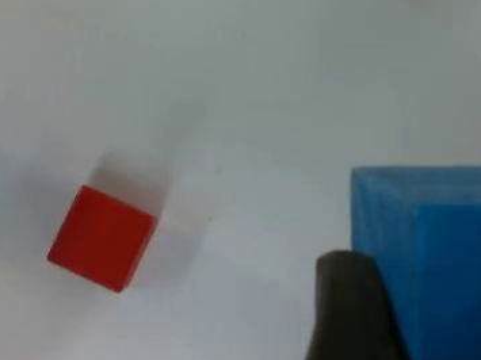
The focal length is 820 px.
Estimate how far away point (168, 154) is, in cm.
32.9
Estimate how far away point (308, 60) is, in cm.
33.8
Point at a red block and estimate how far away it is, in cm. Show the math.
Pixel: (105, 234)
Opposite edges: (63, 221), (140, 256)
Size in the image = √((140 - 63)² + (256 - 221)²) = 85 px
Real size ≈ 3.0 cm
Depth = focal length · real size / size in the image = 820 · 3.0 / 85 = 28.9 cm
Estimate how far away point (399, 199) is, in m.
0.101
